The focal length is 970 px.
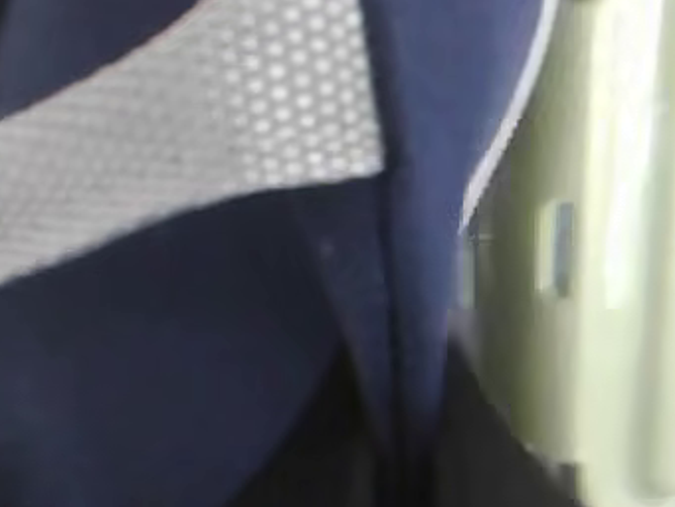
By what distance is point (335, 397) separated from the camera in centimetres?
10.1

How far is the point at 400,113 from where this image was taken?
9.3 centimetres

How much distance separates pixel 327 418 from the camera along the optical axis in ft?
0.317

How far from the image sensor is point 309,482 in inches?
3.34

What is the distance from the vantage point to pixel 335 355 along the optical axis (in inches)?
4.43
